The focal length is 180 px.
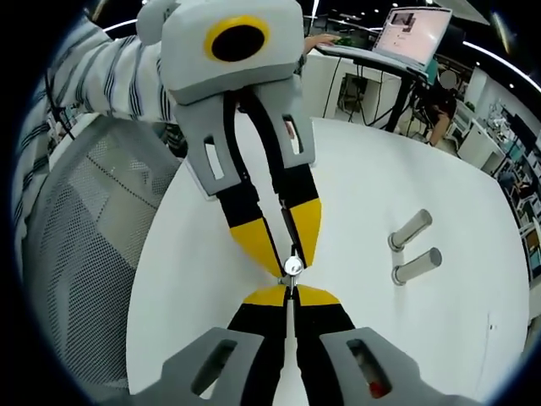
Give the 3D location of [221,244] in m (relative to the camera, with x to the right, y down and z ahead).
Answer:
(-0.066, 0.041, 0.188)

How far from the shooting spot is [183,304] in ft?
0.47

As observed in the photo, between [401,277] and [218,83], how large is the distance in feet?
0.78

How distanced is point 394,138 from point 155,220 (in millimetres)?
495

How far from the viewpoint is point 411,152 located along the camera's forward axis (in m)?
0.32

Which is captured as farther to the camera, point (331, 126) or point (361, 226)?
point (331, 126)

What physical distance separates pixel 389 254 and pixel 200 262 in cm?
21.9

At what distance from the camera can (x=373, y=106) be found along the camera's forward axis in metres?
1.52

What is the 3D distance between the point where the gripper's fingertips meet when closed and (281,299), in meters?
0.04

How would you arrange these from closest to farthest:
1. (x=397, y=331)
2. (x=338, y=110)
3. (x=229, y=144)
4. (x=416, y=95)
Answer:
(x=229, y=144) → (x=397, y=331) → (x=416, y=95) → (x=338, y=110)

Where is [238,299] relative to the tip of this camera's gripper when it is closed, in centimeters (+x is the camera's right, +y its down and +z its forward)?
(-4.6, 2.8, 3.0)

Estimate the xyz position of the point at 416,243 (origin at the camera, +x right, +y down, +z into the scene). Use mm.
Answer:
(186, 50, 193)

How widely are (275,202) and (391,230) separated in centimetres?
15.8

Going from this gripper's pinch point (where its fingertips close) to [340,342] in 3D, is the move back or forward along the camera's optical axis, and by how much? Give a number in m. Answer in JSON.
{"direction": "back", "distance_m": 0.076}

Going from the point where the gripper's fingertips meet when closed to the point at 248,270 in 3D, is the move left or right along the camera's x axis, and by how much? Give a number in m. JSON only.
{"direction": "left", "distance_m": 0.038}

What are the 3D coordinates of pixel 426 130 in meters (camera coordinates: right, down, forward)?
(1.617, -0.855, 1.377)

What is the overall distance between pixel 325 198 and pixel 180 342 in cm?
24.3

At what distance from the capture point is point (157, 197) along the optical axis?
228 millimetres

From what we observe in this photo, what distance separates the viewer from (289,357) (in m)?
0.12

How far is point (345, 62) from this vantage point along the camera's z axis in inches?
45.49

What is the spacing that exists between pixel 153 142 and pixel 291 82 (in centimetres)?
23.8

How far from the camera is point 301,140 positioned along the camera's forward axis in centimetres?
10.4

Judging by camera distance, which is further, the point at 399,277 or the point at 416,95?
the point at 416,95

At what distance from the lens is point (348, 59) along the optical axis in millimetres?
1144

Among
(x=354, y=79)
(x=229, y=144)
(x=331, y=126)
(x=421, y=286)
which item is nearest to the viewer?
(x=229, y=144)

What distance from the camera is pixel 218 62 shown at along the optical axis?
5.9cm

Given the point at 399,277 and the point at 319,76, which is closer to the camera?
the point at 399,277
